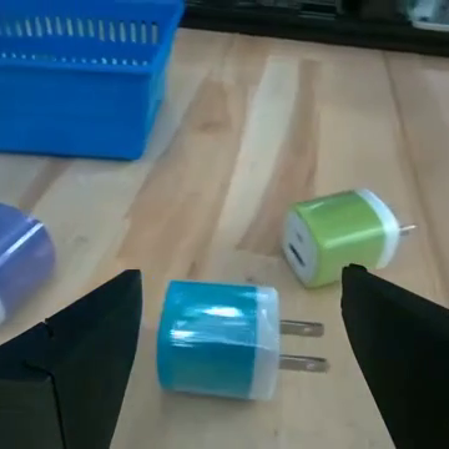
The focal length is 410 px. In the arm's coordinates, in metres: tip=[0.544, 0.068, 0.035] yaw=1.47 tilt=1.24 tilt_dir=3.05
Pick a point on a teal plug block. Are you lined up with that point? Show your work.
Teal plug block: at (215, 339)
Where the gripper would land if lowered vertically: (249, 317)
Error right in the picture ≈ -0.009 m
Error up in the picture ≈ -0.006 m
Picture right, in the arm's axes = (cos(yaw), sin(yaw)) = (cos(1.47), sin(1.47)) = (0.101, 0.995)
Picture up, in the arm's axes = (-sin(yaw), cos(yaw)) = (-0.995, 0.101)
Move = error right · picture right + error up · picture up = -0.009 · (0.101, 0.995) + (-0.006) · (-0.995, 0.101) = (0.005, -0.010) m
Goal = tip + move = (0.544, 0.068) + (0.005, -0.010) = (0.549, 0.058) m
Distance to move = √(0.005² + (-0.010)²) = 0.011 m
Lined up (within 0.02 m)? 0.011 < 0.02, so yes
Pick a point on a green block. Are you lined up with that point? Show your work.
Green block: at (339, 237)
Where the gripper would land if lowered vertically: (249, 317)
Error right in the picture ≈ 0.034 m
Error up in the picture ≈ 0.037 m
Picture right, in the arm's axes = (cos(yaw), sin(yaw)) = (cos(1.47), sin(1.47)) = (0.101, 0.995)
Picture up, in the arm's axes = (-sin(yaw), cos(yaw)) = (-0.995, 0.101)
Move = error right · picture right + error up · picture up = 0.034 · (0.101, 0.995) + 0.037 · (-0.995, 0.101) = (-0.033, 0.038) m
Goal = tip + move = (0.544, 0.068) + (-0.033, 0.038) = (0.511, 0.106) m
Distance to move = √((-0.033)² + 0.038²) = 0.050 m
Lined up (within 0.02 m)? 0.050 ≥ 0.02, so no
